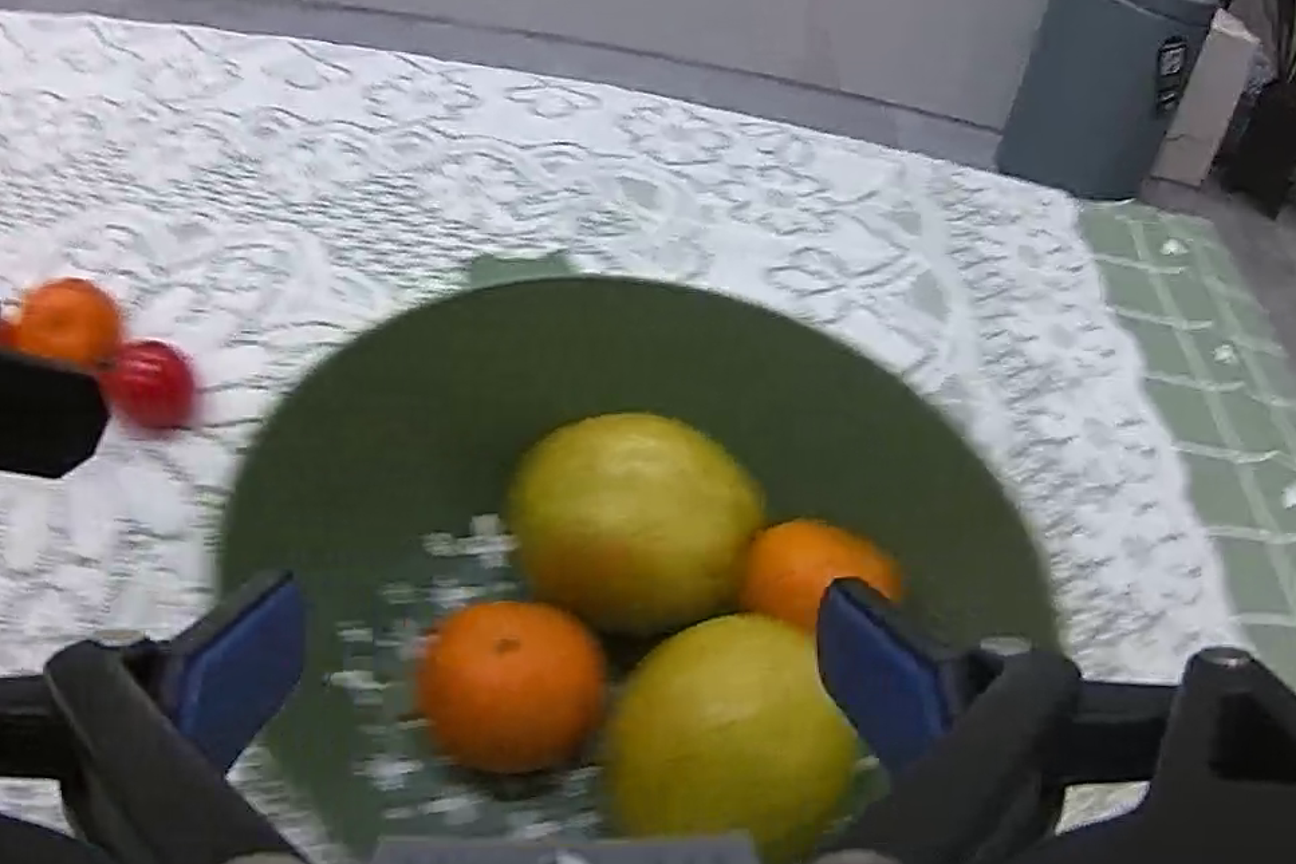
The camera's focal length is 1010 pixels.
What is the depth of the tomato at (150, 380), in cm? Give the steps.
Real span ≈ 3.0 cm
Edges: (150, 340), (150, 429)
Span in pixels = 429 - 340 = 89 px
Distance from the camera = focal length × real span / span in pixels = 1010 × 3.0 / 89 = 34.0 cm
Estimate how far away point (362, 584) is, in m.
0.27
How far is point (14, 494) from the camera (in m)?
0.30
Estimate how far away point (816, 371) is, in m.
0.28
